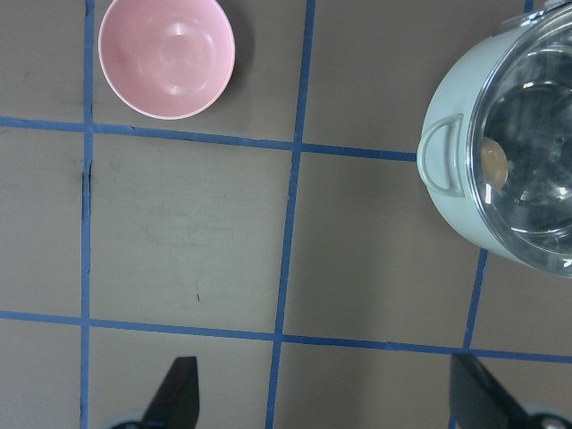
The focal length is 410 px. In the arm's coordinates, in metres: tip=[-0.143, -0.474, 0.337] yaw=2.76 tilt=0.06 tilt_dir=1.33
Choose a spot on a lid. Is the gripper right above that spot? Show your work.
Lid: at (519, 154)
Where the gripper would land: (296, 218)
Gap right in the picture ~ 0.240 m
Gap up in the picture ~ 0.076 m
Picture right, in the arm's axes = (cos(yaw), sin(yaw)) = (cos(2.76), sin(2.76)) = (-0.928, 0.372)
Picture up, in the arm's axes = (-sin(yaw), cos(yaw)) = (-0.372, -0.928)
Move = gap right * picture right + gap up * picture up = 0.240 * (-0.928, 0.372) + 0.076 * (-0.372, -0.928) = (-0.251, 0.019) m
New position = tip + move = (-0.143, -0.474) + (-0.251, 0.019) = (-0.394, -0.455) m
Length of the move = sqrt((-0.251)**2 + 0.019**2) = 0.252 m
Lined up (within 0.02 m)? 0.252 >= 0.02, so no
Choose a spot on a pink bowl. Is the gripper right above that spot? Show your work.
Pink bowl: at (165, 49)
Where the gripper would land: (296, 218)
Gap right in the picture ~ -0.143 m
Gap up in the picture ~ 0.190 m
Picture right, in the arm's axes = (cos(yaw), sin(yaw)) = (cos(2.76), sin(2.76)) = (-0.928, 0.372)
Picture up, in the arm's axes = (-sin(yaw), cos(yaw)) = (-0.372, -0.928)
Move = gap right * picture right + gap up * picture up = -0.143 * (-0.928, 0.372) + 0.190 * (-0.372, -0.928) = (0.062, -0.230) m
New position = tip + move = (-0.143, -0.474) + (0.062, -0.230) = (-0.081, -0.704) m
Length of the move = sqrt(0.062**2 + (-0.230)**2) = 0.238 m
Lined up (within 0.02 m)? 0.238 >= 0.02, so no
